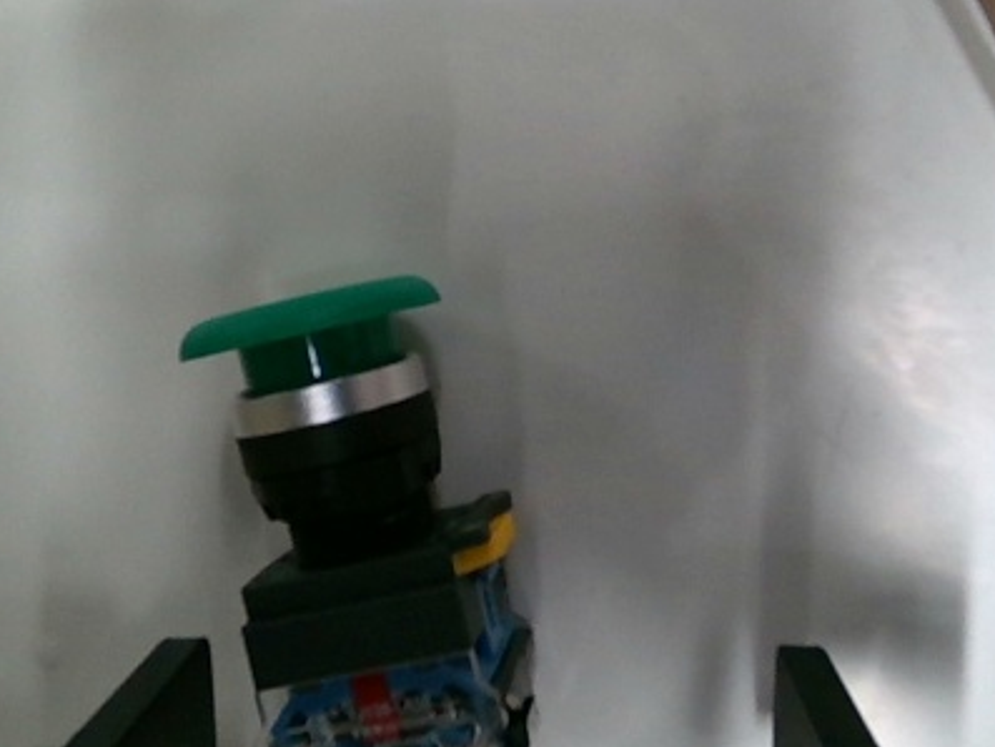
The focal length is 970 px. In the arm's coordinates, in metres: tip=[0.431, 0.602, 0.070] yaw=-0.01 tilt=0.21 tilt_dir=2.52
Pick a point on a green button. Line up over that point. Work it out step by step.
Green button: at (349, 540)
Going straight down, the gripper lands at: (503, 670)
Gap right in the picture ≈ -0.017 m
Gap up in the picture ≈ 0.028 m
Picture right, in the arm's axes = (cos(yaw), sin(yaw)) = (cos(-0.01), sin(-0.01)) = (1.000, -0.010)
Picture up, in the arm's axes = (-sin(yaw), cos(yaw)) = (0.010, 1.000)
Move = gap right * picture right + gap up * picture up = -0.017 * (1.000, -0.010) + 0.028 * (0.010, 1.000) = (-0.017, 0.028) m
Goal = tip + move = (0.431, 0.602) + (-0.017, 0.028) = (0.414, 0.630) m
Length of the move = sqrt((-0.017)^2 + 0.028^2) = 0.033 m
Lined up before the move (within 0.02 m)? 0.033 >= 0.02, so no
